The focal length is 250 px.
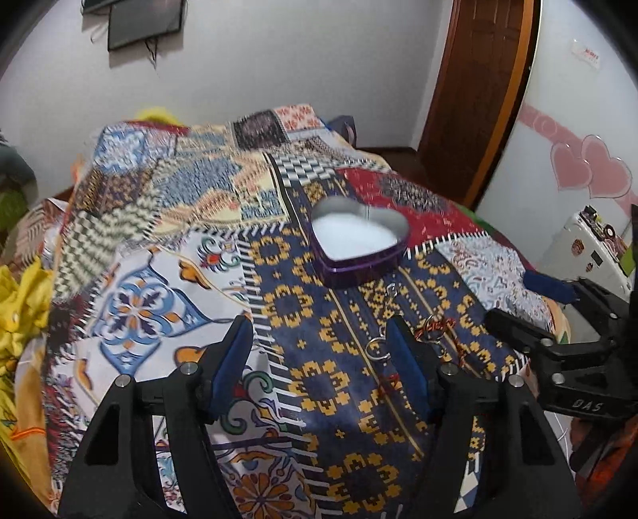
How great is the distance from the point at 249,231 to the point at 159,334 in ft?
0.496

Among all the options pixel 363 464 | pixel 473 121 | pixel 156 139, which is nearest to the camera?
pixel 363 464

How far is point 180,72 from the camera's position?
2.753 feet

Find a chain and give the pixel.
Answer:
[376, 344]

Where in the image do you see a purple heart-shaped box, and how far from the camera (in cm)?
(359,244), 22.9 cm

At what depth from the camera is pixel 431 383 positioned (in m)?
0.065

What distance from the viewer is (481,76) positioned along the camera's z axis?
111.9 centimetres

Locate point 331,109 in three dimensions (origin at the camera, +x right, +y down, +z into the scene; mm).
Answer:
(83, -1006, 1455)

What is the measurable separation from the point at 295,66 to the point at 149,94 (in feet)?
2.780

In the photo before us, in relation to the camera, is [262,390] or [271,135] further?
[271,135]

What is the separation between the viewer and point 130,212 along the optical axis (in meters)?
0.269

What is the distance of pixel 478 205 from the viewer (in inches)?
42.17

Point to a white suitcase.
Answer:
(590, 248)

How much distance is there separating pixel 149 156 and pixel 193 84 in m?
0.898

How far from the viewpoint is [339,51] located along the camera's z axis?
113.5 cm

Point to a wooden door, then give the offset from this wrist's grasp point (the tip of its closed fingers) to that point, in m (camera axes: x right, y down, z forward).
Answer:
[475, 92], offset (1.157, -1.264, 1.104)

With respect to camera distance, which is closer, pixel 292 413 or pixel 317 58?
pixel 292 413

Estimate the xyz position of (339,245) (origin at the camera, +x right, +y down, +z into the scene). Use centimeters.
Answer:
(1.8, -1.1, 22.6)

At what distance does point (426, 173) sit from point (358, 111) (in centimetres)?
79.0

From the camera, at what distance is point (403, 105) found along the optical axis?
1.670m

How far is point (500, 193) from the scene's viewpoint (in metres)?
0.924

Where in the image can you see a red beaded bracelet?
(437, 325)

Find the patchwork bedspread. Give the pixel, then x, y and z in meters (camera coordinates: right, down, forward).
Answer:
(168,248), at (-0.155, -0.010, 0.217)
